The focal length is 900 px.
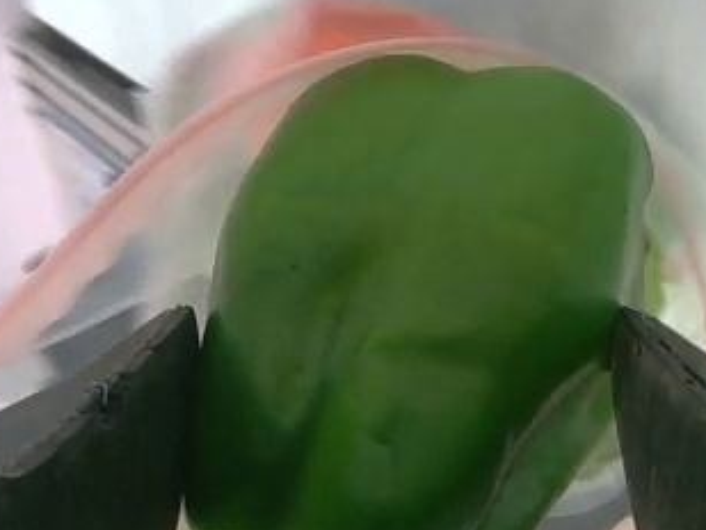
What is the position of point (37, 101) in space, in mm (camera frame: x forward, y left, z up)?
(805, 279, 146)

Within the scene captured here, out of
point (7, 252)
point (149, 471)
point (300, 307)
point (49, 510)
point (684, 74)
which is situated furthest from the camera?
point (7, 252)

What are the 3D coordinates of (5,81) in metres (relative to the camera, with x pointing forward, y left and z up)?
(0.805, 0.307, 0.164)

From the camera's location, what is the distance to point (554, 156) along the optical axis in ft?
0.459

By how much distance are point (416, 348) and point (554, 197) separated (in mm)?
33

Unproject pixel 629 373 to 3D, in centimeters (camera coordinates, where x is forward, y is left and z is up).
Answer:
(12.6, -4.0, -1.5)

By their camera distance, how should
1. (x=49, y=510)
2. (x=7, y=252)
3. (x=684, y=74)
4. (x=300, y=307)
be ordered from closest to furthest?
(x=49, y=510), (x=300, y=307), (x=684, y=74), (x=7, y=252)

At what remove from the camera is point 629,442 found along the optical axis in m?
0.127

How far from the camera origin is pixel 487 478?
0.419 feet

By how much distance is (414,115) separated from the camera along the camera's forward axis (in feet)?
0.488

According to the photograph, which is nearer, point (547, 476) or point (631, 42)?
point (547, 476)

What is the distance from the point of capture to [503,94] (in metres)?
0.148

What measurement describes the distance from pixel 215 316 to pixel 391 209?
0.033 m

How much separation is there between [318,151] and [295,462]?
0.170 feet

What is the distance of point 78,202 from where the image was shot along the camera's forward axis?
85.1 cm

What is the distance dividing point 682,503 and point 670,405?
0.012m

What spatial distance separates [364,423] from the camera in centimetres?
12.4

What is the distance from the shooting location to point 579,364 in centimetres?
13.4

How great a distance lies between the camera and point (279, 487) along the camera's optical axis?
128mm

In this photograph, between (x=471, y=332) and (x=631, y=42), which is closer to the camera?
(x=471, y=332)

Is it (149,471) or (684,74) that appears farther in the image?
(684,74)

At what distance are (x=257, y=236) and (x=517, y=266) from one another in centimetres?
4.2

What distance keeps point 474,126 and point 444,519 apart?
0.200ft
